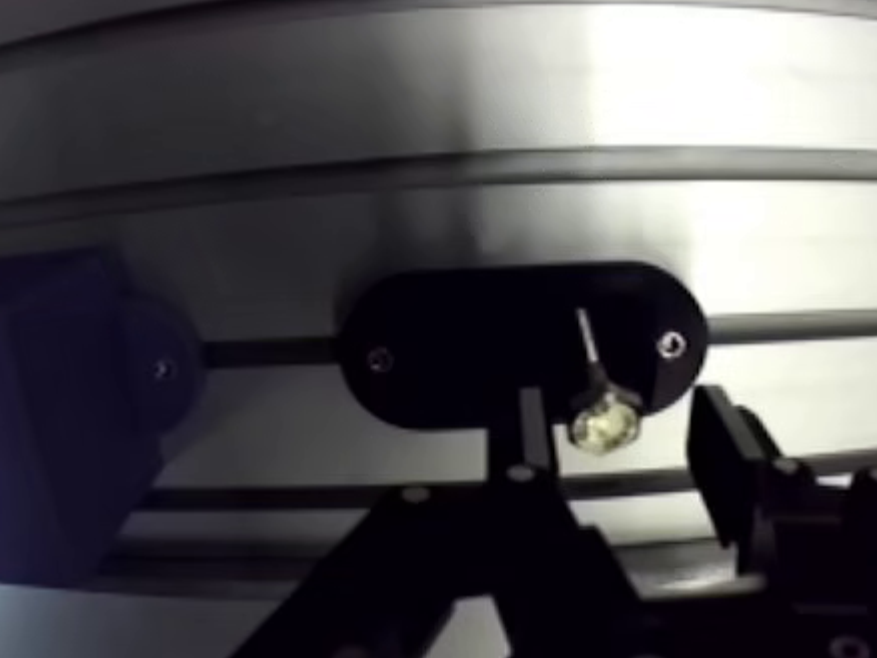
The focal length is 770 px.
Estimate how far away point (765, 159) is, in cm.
21.2
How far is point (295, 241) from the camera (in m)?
0.21
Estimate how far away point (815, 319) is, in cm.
22.9
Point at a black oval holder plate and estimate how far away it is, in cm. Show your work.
Pixel: (461, 335)
Opposite edges: (337, 356), (707, 335)
Apparent size = √((707 - 337)² + (356 - 335)²) = 371 px
Actual size ≈ 10.4 cm
Distance from the camera = focal length · actual size / apparent size = 770 · 10.4 / 371 = 21.6 cm
